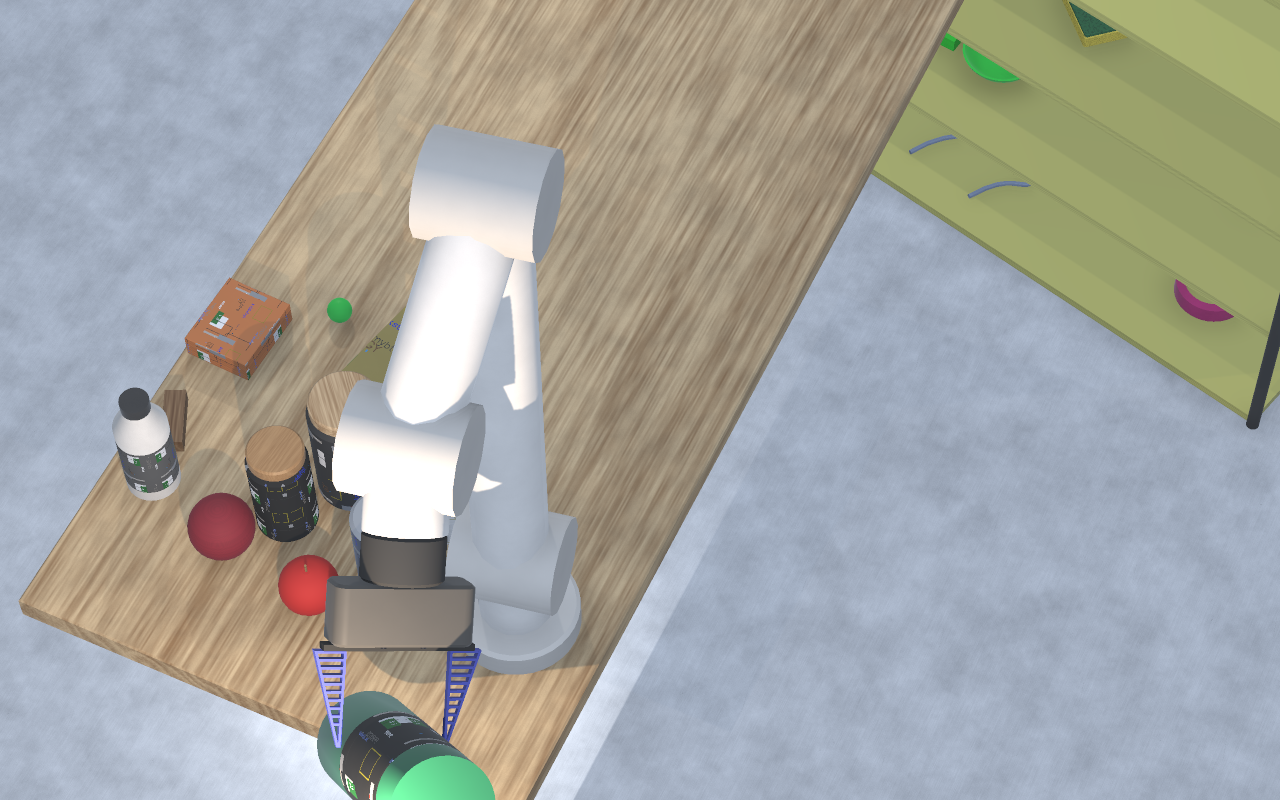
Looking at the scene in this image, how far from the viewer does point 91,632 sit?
10.361 feet

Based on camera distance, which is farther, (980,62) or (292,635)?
(980,62)

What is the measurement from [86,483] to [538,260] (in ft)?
5.73

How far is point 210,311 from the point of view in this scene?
3.33 metres

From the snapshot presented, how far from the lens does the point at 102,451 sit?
13.946 feet

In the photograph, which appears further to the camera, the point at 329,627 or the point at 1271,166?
the point at 1271,166

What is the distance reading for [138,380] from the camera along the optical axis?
4312mm

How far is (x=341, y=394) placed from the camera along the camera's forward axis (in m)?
3.12

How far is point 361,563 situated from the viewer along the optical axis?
2.67m

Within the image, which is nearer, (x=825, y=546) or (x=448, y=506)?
(x=448, y=506)

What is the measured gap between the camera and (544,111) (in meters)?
3.50

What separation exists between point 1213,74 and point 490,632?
1251 millimetres

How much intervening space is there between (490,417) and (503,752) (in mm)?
416

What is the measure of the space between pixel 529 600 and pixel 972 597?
121.5 cm

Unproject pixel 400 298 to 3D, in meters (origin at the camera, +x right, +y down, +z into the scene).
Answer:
(-0.249, -0.106, 3.370)

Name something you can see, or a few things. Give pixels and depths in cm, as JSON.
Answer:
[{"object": "ball", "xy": [221, 526], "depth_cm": 314.6}, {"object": "bottle", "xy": [145, 446], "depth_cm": 315.6}]

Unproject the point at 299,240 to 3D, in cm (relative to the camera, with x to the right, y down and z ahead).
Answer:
(-35.9, -16.8, 341.3)

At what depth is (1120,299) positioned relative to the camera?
4347mm
